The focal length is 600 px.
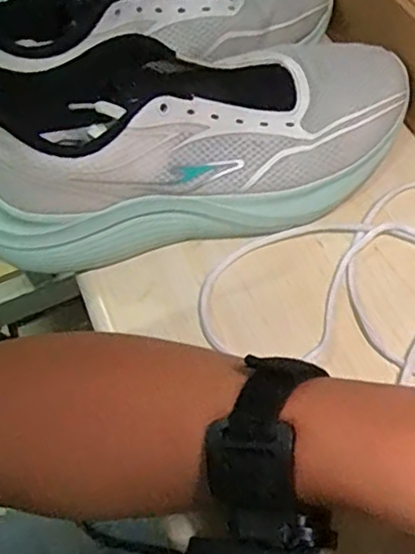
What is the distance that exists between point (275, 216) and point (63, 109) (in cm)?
14.0

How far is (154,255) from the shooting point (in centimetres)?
39.2

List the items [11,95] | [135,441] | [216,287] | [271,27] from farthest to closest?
1. [271,27]
2. [216,287]
3. [11,95]
4. [135,441]

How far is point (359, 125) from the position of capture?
0.359 meters

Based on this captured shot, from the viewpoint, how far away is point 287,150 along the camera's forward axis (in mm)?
363

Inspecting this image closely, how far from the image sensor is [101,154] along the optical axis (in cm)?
32.8

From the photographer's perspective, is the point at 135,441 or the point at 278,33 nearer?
the point at 135,441

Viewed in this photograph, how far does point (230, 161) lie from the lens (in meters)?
0.356

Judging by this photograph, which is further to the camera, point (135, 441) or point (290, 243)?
point (290, 243)

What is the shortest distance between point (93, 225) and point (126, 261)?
4.1 centimetres

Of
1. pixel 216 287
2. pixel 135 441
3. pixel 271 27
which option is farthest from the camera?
pixel 271 27

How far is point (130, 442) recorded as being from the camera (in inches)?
10.27

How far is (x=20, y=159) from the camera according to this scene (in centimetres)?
32.9

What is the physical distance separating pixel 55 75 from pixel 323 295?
200mm

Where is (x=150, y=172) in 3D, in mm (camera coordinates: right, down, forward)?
(-31, -59, 340)

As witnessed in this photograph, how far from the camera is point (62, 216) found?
1.154 feet

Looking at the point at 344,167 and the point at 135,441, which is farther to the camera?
the point at 344,167

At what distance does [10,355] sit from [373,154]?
0.794 ft

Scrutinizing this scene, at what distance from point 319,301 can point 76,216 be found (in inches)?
5.89

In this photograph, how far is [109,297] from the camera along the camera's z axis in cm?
37.7

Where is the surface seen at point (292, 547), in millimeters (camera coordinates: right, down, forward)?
(34, 107, 245)

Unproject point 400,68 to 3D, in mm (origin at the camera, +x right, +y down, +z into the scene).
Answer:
(127, -137, 377)

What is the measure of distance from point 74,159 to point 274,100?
0.125m
